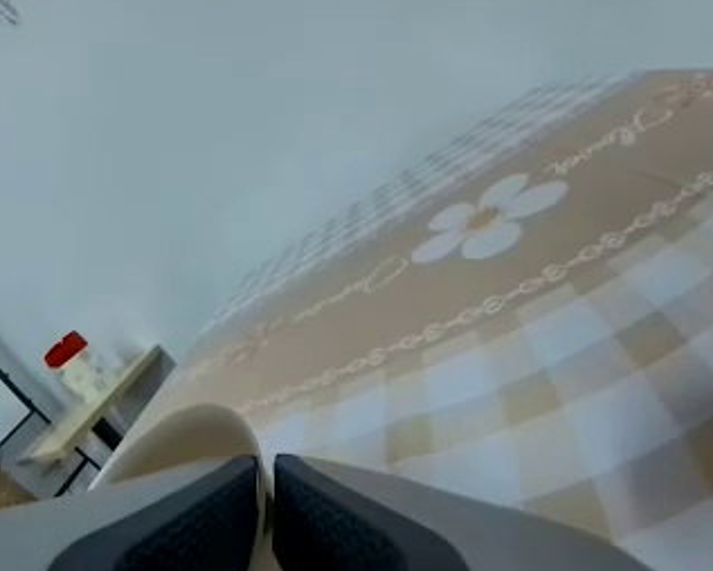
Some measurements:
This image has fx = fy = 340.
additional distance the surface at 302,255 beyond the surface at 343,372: 469 millimetres
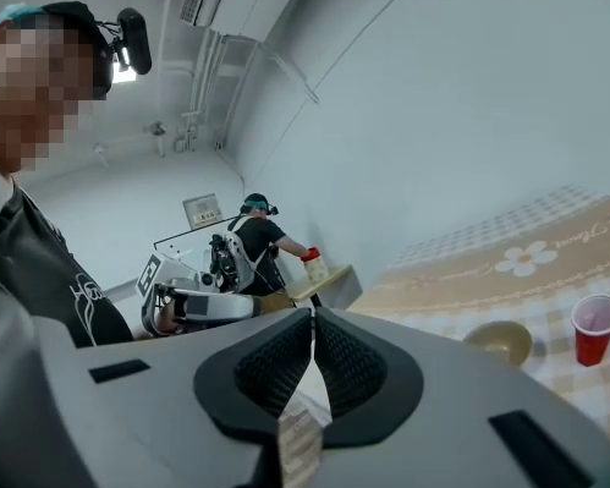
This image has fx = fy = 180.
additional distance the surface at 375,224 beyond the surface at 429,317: 873 millimetres
